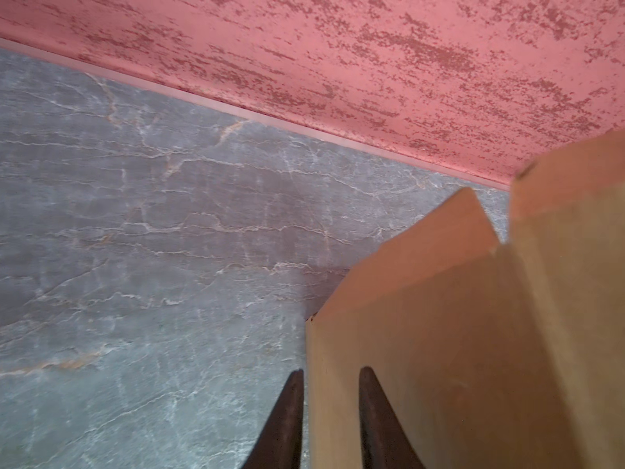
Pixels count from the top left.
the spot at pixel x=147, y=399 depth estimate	205 millimeters
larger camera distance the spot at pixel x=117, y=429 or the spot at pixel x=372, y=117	the spot at pixel x=372, y=117
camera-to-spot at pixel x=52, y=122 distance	263 millimeters
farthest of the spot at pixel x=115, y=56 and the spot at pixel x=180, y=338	the spot at pixel x=115, y=56
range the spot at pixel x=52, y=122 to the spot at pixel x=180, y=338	225 millimeters
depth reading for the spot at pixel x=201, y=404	211 millimeters
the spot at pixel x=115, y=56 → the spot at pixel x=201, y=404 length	347 millimeters
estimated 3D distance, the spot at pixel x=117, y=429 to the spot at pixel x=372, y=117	374 millimeters
